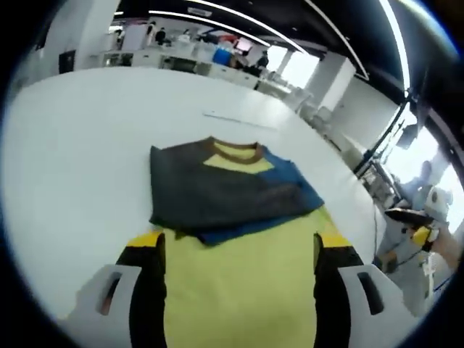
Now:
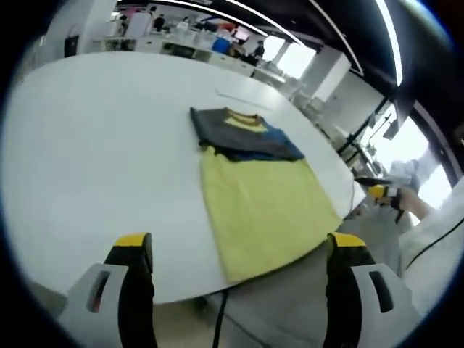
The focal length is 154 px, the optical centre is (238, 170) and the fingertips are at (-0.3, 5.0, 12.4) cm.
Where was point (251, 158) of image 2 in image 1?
[239, 233]
